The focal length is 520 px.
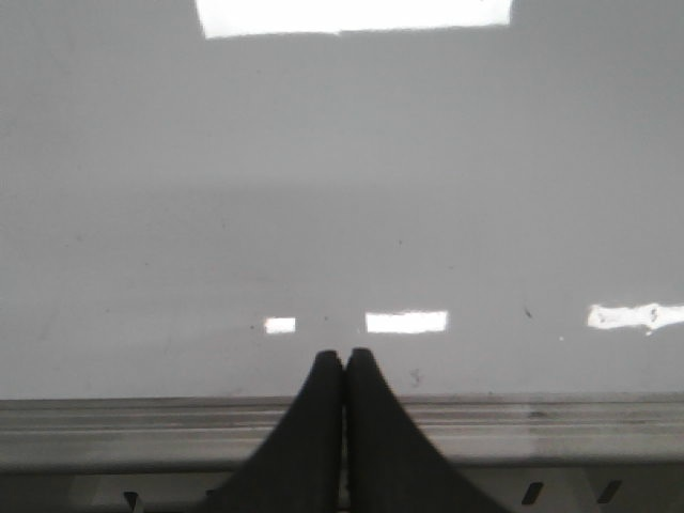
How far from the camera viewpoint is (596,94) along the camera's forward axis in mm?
171

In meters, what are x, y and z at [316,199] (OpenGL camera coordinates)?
(-0.009, 0.015, -0.167)

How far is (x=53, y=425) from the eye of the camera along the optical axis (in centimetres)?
15.7

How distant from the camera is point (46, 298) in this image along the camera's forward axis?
0.532ft

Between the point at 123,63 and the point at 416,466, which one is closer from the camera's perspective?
the point at 416,466

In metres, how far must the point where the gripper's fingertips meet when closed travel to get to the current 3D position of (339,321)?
0.048

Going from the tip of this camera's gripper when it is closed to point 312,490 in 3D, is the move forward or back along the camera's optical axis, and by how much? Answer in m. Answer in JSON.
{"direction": "back", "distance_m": 0.052}

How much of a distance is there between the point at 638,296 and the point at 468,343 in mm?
56

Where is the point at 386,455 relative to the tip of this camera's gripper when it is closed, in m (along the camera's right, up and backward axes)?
(0.005, 0.002, 0.044)

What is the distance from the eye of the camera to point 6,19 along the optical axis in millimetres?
167

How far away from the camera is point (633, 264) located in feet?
0.552

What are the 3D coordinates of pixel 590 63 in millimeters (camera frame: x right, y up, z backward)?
(79, 59, -172)

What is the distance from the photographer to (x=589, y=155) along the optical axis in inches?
6.69

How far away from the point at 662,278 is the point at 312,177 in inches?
4.57

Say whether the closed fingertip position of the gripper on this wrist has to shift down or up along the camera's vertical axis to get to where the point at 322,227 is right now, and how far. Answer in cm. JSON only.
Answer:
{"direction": "up", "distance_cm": 3.8}

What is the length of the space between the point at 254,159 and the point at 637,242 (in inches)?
4.92

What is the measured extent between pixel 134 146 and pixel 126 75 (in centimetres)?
2.3

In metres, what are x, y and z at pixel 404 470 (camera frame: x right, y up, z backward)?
(0.008, -0.030, -0.070)

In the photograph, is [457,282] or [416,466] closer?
[416,466]

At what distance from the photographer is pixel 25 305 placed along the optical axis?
0.162 meters

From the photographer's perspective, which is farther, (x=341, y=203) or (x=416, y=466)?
(x=341, y=203)

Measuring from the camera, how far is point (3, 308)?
0.530ft

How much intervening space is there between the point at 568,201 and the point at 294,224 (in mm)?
88

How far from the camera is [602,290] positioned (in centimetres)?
16.8

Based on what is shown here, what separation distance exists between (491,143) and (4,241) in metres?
0.156
